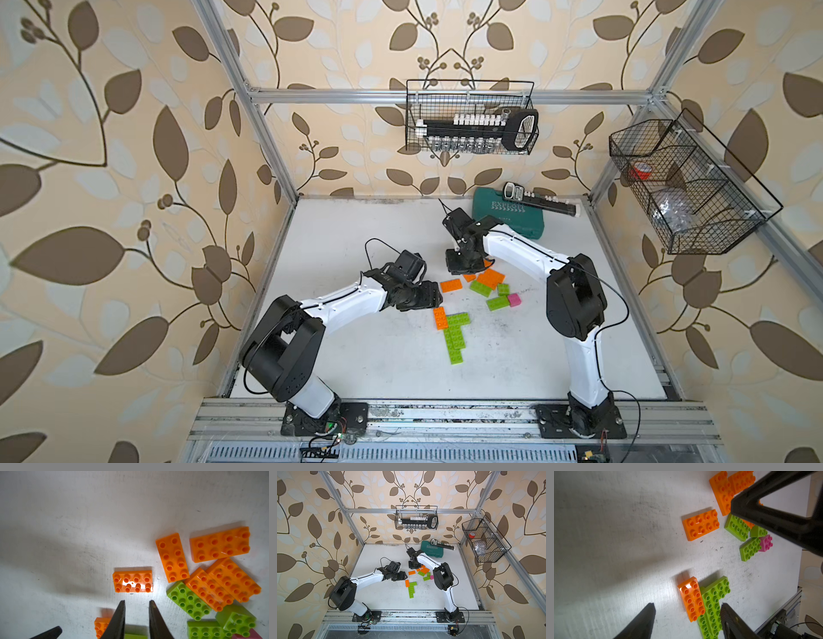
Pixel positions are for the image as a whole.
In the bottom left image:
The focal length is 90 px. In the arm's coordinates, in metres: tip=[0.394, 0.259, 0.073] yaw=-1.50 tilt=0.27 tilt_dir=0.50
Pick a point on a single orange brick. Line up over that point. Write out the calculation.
Single orange brick: pixel (132, 581)
Where the gripper would land: (139, 581)
Gap right in the image ~ -0.011 m
Gap up in the image ~ -0.003 m
Image right, in the arm's axes = (cos(yaw), sin(yaw)) = (cos(-1.50), sin(-1.50)) = (0.071, -0.997)
Image up, in the arm's axes = (-sin(yaw), cos(yaw)) = (0.997, 0.071)
Move = gap right * image right + gap up * image up = -0.011 * (0.071, -0.997) + (-0.003) * (0.997, 0.071) = (-0.004, 0.011) m
Target = tip + move = (0.394, 0.259) + (-0.004, 0.011) = (0.390, 0.270) m
Distance to move = sqrt((-0.004)**2 + 0.011**2) = 0.012 m
Already lined up (within 0.02 m)? 0.012 < 0.02, so yes
